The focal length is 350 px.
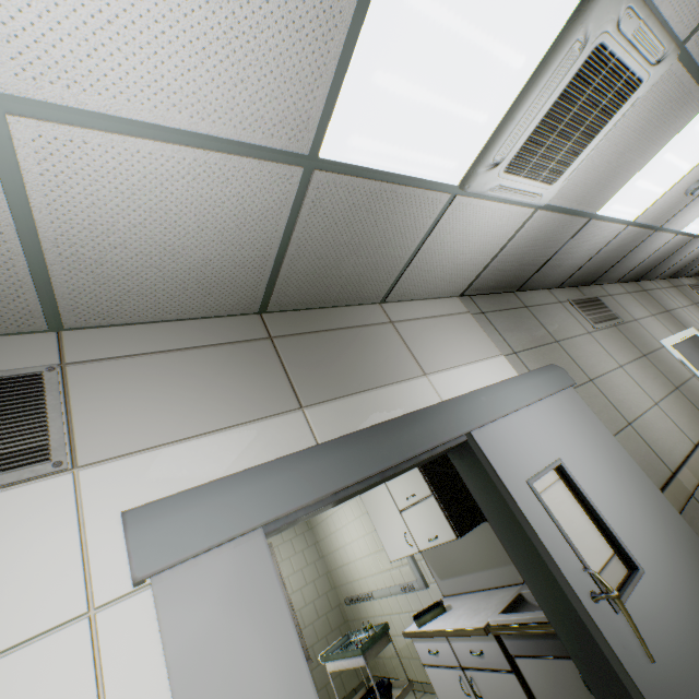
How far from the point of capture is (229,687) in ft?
3.65

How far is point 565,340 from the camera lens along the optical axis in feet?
12.3

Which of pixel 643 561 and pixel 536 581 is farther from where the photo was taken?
pixel 643 561

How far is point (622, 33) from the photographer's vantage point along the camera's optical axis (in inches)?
64.1

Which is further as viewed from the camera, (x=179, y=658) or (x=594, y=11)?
(x=594, y=11)

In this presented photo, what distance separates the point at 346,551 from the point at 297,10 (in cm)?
604

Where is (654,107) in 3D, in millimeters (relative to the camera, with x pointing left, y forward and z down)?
(-2013, 2305, -1595)

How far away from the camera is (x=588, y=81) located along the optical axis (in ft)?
5.83

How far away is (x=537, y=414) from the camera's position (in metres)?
2.62

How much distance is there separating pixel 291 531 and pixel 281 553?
37 centimetres

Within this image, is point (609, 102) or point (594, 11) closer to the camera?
point (594, 11)

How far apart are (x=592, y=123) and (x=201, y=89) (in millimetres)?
2186

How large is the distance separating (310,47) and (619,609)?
295 cm

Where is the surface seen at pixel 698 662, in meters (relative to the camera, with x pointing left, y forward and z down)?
(-1.87, 1.87, 1.68)

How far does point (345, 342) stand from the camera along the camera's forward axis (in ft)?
7.81

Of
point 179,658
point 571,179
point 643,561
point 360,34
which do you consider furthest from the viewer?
point 571,179

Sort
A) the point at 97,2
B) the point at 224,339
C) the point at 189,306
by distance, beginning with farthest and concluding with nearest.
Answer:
the point at 224,339, the point at 189,306, the point at 97,2

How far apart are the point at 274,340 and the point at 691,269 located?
10.0m

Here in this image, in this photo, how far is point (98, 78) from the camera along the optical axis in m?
1.00

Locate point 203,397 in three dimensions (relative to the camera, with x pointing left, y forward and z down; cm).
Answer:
(73, 174, 24)

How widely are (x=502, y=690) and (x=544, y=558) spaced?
1.56 m

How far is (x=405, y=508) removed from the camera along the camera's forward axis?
11.6ft

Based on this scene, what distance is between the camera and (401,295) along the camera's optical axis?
2.82 m
